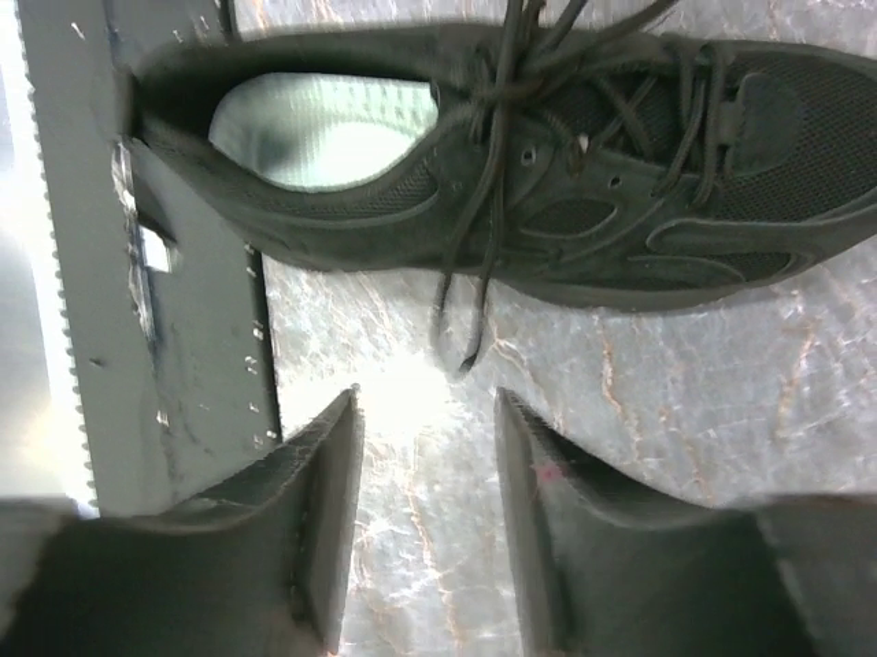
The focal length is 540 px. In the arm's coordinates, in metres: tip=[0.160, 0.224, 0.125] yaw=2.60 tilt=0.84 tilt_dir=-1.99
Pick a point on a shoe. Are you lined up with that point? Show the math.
Shoe: at (620, 167)
Where the gripper would land if lowered straight down: (464, 363)
Gap right in the picture ≈ 0.056 m
Gap up in the picture ≈ 0.068 m
Picture right, in the arm's axes = (cos(yaw), sin(yaw)) = (cos(2.60), sin(2.60)) = (-0.857, 0.516)
Picture up, in the arm's axes = (-sin(yaw), cos(yaw)) = (-0.516, -0.857)
Move = gap right × picture right + gap up × picture up = 0.056 × (-0.857, 0.516) + 0.068 × (-0.516, -0.857) = (-0.083, -0.029) m
New position = tip + move = (0.160, 0.224) + (-0.083, -0.029) = (0.077, 0.195) m
Distance to move = √((-0.083)² + (-0.029)²) = 0.088 m
Lined up (within 0.02 m)? 0.088 ≥ 0.02, so no
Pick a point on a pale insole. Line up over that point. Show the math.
Pale insole: at (315, 133)
Where the gripper would land if lowered straight down: (464, 363)
Gap right in the picture ≈ -0.054 m
Gap up in the picture ≈ 0.097 m
Picture right, in the arm's axes = (cos(yaw), sin(yaw)) = (cos(2.60), sin(2.60)) = (-0.857, 0.516)
Picture up, in the arm's axes = (-sin(yaw), cos(yaw)) = (-0.516, -0.857)
Move = gap right × picture right + gap up × picture up = -0.054 × (-0.857, 0.516) + 0.097 × (-0.516, -0.857) = (-0.004, -0.111) m
New position = tip + move = (0.160, 0.224) + (-0.004, -0.111) = (0.156, 0.113) m
Distance to move = √((-0.004)² + (-0.111)²) = 0.111 m
Lined up already (within 0.02 m)? 0.111 ≥ 0.02, so no
